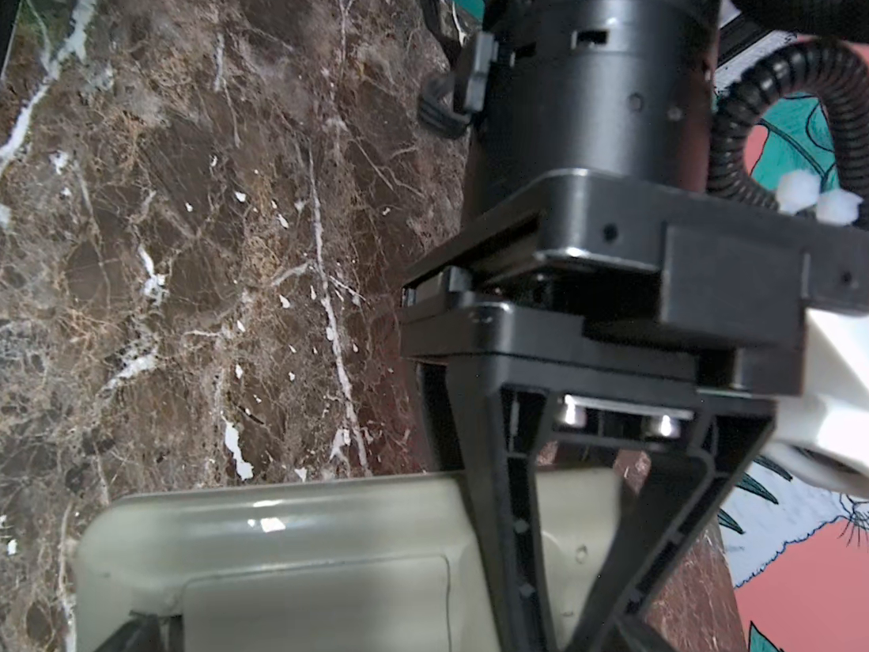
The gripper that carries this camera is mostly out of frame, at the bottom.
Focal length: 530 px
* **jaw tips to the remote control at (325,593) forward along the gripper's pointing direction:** 1.6 cm
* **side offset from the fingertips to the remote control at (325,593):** left 1.0 cm
